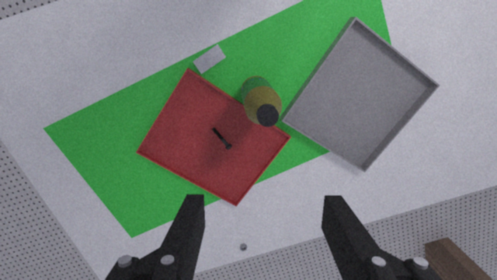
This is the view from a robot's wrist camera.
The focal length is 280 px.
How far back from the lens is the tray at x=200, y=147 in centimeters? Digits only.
56.9

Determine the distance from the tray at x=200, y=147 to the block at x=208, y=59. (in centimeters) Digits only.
17.6

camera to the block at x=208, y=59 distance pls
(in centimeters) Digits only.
49.2

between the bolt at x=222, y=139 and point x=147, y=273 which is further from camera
bolt at x=222, y=139

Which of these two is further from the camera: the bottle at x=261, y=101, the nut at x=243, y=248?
nut

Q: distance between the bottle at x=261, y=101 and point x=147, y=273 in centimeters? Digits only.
32.5

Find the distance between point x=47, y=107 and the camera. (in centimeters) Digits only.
52.0

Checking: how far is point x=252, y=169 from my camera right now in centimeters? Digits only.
59.7

